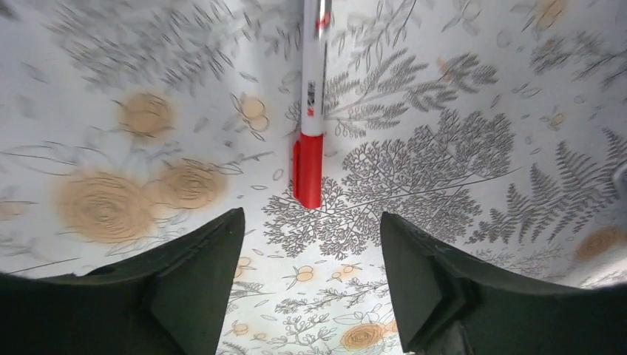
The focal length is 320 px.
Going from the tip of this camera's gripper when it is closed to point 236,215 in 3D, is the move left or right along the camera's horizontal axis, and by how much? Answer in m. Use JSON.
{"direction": "left", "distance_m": 0.034}

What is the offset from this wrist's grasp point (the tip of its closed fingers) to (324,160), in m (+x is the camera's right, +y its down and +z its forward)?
(0.007, -0.030, 0.017)

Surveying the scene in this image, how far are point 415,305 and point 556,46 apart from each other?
0.492 feet

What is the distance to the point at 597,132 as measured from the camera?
197mm

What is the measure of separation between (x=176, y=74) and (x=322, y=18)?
0.063 meters

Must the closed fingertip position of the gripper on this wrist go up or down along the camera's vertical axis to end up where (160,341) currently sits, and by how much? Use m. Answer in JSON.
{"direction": "down", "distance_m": 0.019}

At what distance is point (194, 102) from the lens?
136mm

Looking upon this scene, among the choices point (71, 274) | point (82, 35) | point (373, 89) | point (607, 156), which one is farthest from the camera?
point (607, 156)

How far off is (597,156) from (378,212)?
0.154 m

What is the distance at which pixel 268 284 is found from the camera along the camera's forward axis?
21.0 centimetres

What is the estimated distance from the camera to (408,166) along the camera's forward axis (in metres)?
0.180

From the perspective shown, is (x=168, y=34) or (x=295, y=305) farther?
(x=295, y=305)

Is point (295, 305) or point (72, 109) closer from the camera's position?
point (72, 109)

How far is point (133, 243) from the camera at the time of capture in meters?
0.170

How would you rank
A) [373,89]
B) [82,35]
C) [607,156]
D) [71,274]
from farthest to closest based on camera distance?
[607,156] → [71,274] → [373,89] → [82,35]

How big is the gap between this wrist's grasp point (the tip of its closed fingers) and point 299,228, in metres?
0.041

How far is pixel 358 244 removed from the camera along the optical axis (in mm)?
207

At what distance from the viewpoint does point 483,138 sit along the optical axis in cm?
18.0

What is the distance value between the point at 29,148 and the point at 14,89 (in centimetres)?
2.5

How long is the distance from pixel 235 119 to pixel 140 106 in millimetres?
39

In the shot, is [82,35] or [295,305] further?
[295,305]

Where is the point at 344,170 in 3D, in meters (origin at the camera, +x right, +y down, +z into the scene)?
(0.016, -0.006, 0.172)

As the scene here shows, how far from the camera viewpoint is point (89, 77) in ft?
0.403

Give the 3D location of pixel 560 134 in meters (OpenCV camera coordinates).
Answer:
(0.149, -0.028, 0.191)

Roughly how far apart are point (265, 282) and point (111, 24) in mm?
161

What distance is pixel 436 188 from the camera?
19.5 centimetres

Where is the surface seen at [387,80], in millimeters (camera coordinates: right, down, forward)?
(34, -47, 149)
